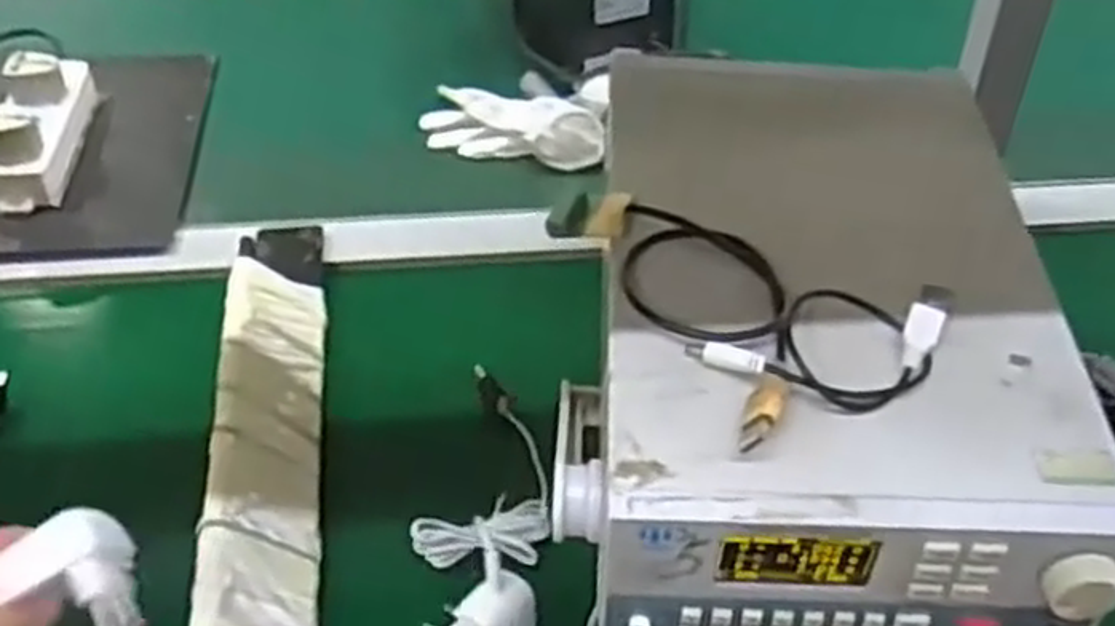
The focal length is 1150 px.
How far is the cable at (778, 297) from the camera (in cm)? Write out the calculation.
Opposite edges: (619, 271), (932, 362)
Real span ~ 14.7 cm
Span in the image = sqrt((932 - 619)**2 + (362 - 271)**2) = 326 px
Depth = focal length * real span / span in the image = 1150 * 14.7 / 326 = 51.9 cm
